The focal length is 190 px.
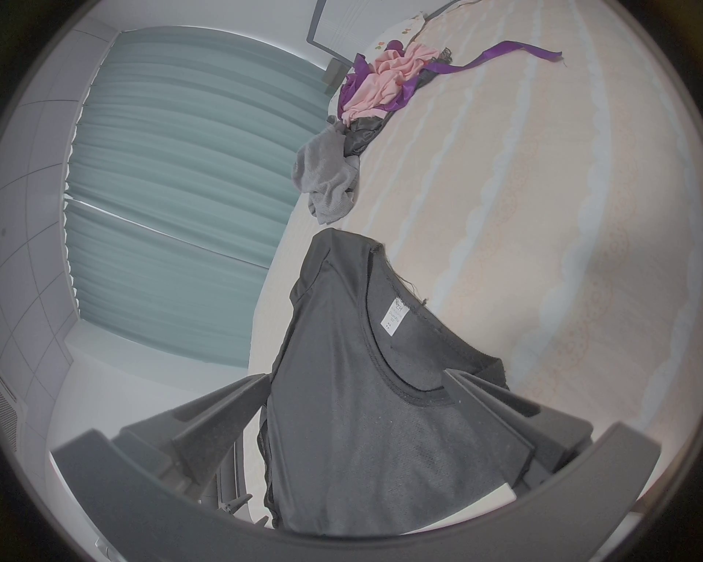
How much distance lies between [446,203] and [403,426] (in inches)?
7.56

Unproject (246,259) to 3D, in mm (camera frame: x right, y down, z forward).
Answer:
(-942, -194, 1570)

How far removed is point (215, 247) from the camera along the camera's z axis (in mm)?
1419

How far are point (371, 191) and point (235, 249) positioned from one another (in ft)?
5.234

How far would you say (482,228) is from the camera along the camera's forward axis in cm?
12.0

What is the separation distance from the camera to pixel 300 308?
0.375 meters

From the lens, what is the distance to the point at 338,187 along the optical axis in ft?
1.032

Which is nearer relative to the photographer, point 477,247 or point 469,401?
point 469,401

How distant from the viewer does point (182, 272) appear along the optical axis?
4.601 ft

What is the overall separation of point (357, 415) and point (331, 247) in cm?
24.5

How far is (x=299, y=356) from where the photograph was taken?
1.090 ft

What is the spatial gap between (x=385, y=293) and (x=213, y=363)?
2.889m

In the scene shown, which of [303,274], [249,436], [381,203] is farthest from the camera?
[249,436]

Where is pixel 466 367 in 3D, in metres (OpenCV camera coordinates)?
(0.073, 0.055, 0.103)

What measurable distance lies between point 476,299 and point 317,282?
27.6cm

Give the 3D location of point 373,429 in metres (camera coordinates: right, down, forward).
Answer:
(0.020, 0.133, 0.144)

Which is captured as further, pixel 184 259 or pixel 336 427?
pixel 184 259

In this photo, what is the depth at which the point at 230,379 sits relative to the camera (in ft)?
6.764

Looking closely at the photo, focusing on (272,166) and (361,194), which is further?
(272,166)

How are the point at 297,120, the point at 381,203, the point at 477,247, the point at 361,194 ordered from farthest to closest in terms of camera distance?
the point at 297,120 → the point at 361,194 → the point at 381,203 → the point at 477,247

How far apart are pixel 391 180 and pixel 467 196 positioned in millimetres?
137

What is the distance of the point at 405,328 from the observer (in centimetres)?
15.8

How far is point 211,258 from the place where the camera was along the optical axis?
144.8 cm
